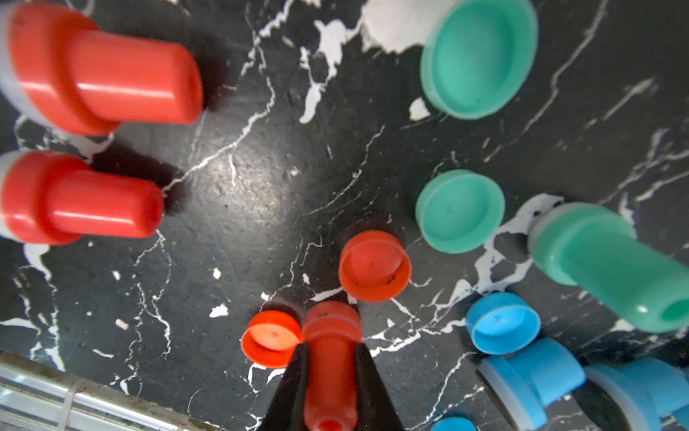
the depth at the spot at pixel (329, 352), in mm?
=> 82
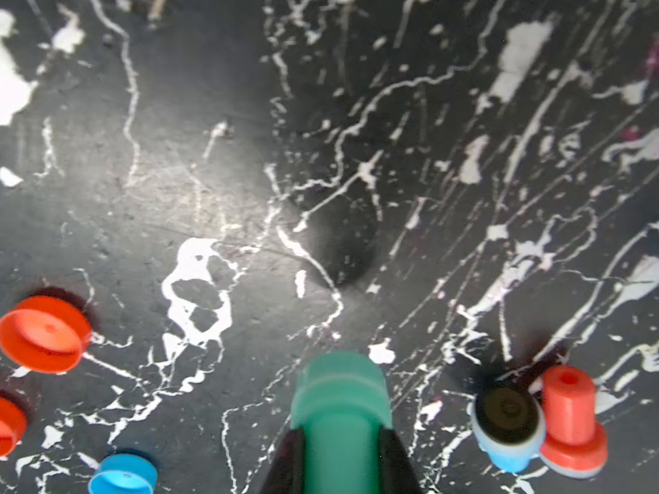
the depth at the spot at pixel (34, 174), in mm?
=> 115
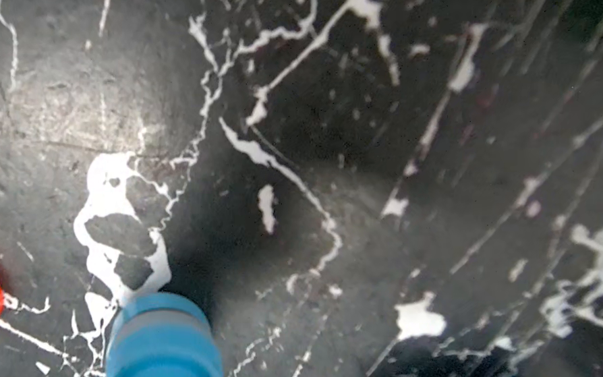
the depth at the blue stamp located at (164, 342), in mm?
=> 91
